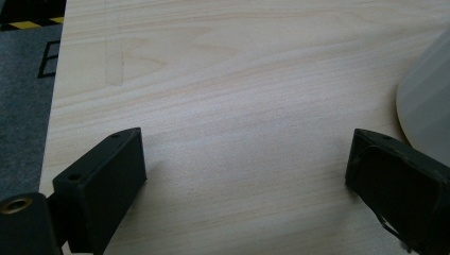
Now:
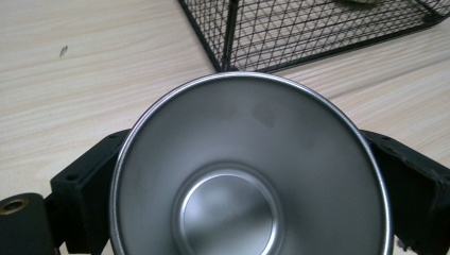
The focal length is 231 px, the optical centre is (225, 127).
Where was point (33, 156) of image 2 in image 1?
[189, 23]
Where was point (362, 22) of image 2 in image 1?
out of view
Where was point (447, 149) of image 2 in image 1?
out of view
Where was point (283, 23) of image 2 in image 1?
out of view
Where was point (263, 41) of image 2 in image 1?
out of view
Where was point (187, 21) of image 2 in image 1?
out of view
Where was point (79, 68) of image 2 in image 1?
out of view
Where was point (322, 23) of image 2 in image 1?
out of view
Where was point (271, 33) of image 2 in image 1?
out of view
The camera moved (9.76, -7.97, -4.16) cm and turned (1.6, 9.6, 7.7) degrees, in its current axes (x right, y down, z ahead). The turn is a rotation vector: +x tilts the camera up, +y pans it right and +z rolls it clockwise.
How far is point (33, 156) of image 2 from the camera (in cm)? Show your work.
In image 1: (189, 23)
Lens distortion: small
Without the rotation = (189, 23) rotated by (-1.6, -9.6, -7.7) degrees = (135, 35)
Disparity in y = 35 − 156 = -121 px
Pixels from centre = 35 − 127 = -92 px
Depth = (focal length × move down − pixels from centre × move ahead) / disparity = (231 × (-7.97) − (-92) × (-4.16)) / (-121) = (-1841.07 − 382.72) / (-121) = -2223.79 / (-121) = 18.4 cm
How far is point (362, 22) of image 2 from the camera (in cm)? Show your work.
In image 1: out of view, so can't triangulate
Estimated depth ≈ 29.6 cm
